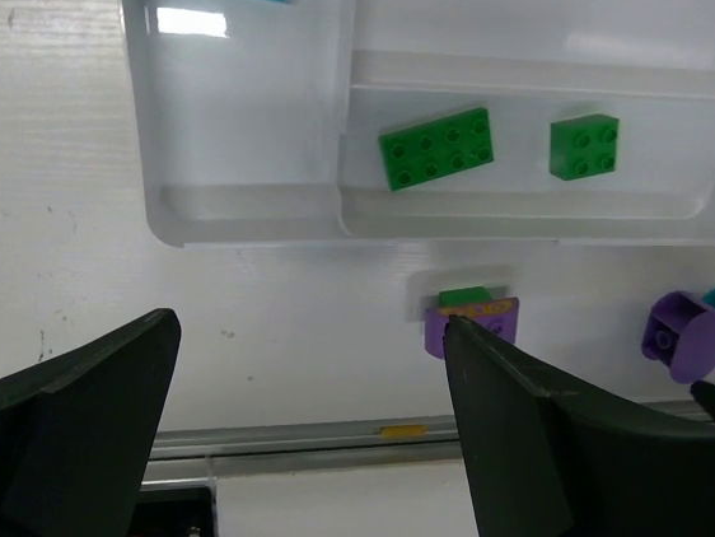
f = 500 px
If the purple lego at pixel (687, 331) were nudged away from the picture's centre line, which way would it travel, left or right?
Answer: right
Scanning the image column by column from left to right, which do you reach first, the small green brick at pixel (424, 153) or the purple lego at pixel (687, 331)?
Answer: the small green brick
